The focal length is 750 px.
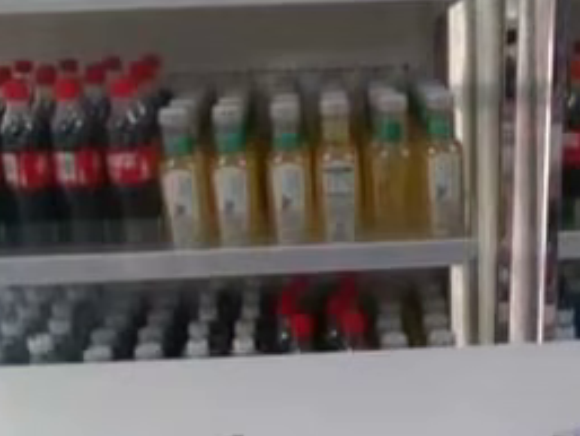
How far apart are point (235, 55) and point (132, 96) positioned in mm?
346

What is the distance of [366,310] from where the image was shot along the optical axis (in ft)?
3.953

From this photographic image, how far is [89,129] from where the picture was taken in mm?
1036

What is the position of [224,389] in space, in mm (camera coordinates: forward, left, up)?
(473, 41, -109)

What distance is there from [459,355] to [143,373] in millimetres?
213

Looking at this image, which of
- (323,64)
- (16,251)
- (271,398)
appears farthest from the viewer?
(323,64)

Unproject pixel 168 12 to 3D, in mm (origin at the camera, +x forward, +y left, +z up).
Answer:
(1330, 205, 350)

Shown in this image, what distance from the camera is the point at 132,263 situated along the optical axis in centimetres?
104.7

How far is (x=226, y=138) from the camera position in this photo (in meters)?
1.036

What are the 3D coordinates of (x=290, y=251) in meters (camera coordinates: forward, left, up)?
(1.033, -0.002, -0.048)

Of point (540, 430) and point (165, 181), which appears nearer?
point (540, 430)

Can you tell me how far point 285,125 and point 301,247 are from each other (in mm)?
167

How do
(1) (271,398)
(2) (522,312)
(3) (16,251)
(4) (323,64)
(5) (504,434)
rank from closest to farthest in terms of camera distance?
(5) (504,434)
(1) (271,398)
(2) (522,312)
(3) (16,251)
(4) (323,64)

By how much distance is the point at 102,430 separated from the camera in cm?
43.3

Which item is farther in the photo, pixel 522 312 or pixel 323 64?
pixel 323 64

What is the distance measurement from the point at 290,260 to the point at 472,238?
0.838ft

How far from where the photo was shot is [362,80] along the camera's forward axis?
47.96 inches

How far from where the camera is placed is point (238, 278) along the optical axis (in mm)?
1307

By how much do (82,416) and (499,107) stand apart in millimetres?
673

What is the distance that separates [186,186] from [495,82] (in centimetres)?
43.5

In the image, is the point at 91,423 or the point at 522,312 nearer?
the point at 91,423

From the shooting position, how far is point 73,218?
3.498ft

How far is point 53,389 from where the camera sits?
0.488m
